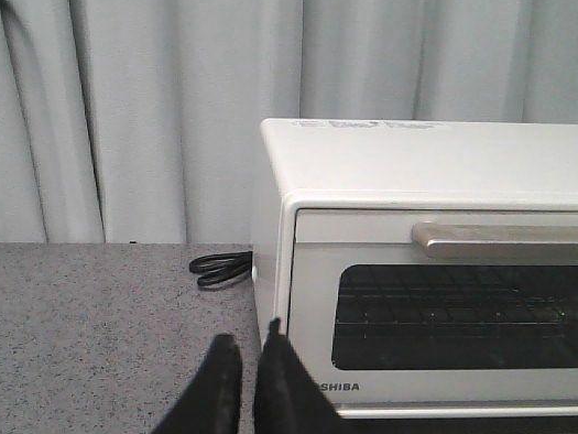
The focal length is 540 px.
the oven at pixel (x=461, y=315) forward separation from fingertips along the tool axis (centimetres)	23.3
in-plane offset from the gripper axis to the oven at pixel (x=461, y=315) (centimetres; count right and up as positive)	(14.9, -12.4)
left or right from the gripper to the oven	right
